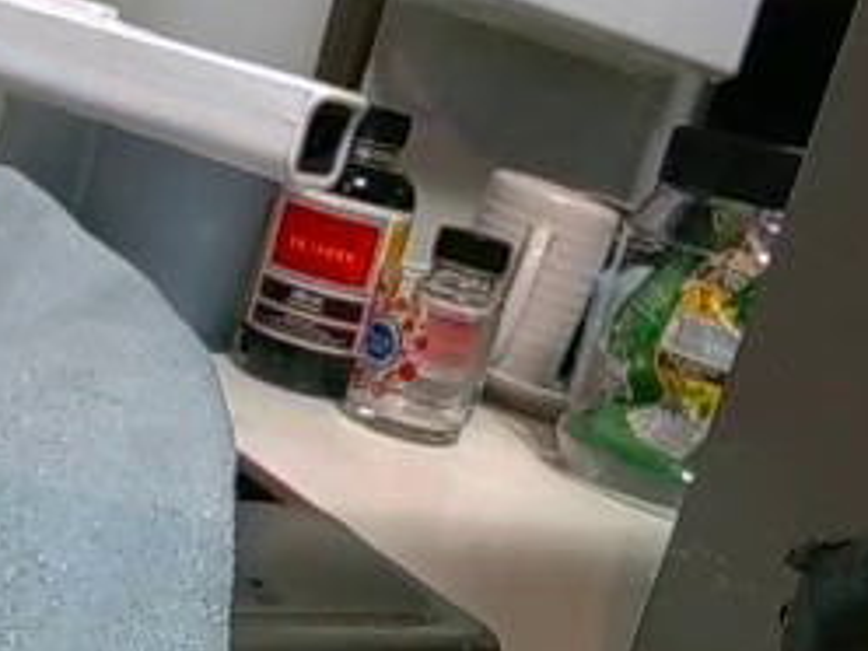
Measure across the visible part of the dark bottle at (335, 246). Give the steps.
Physical size ~ 5.7 cm
Edge pixels: (272, 226), (388, 264)
Size in pixels = sqrt((388 - 272)**2 + (264 - 226)**2) = 122 px
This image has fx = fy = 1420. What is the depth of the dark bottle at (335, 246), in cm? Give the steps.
Depth = focal length * physical size / size in pixels = 1420 * 5.7 / 122 = 66.3 cm
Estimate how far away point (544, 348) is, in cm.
77.6
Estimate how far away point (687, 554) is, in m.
0.25
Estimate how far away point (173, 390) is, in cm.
34.2
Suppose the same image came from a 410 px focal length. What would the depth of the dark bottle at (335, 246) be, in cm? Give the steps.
Depth = focal length * physical size / size in pixels = 410 * 5.7 / 122 = 19.2 cm
